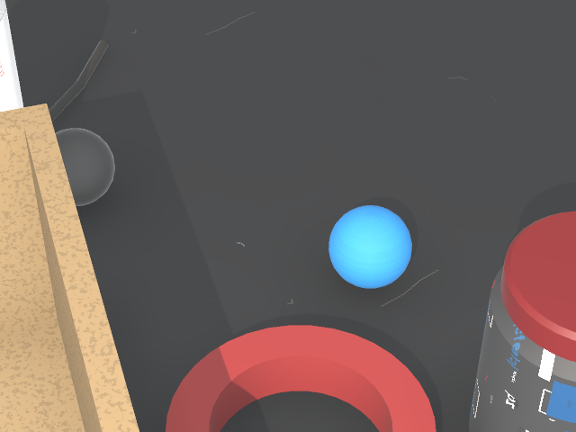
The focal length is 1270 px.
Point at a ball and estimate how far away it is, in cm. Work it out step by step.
Position in the image: (85, 164)
Endpoints: (79, 129), (99, 197)
Size in the image = sqrt((99 - 79)^2 + (197 - 129)^2) = 71 px
Physical size: about 3.6 cm
Depth = focal length * physical size / size in the image = 1270 * 3.6 / 71 = 64.4 cm
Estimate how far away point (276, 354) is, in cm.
55.1
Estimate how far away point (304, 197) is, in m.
0.661
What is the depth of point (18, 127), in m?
0.513
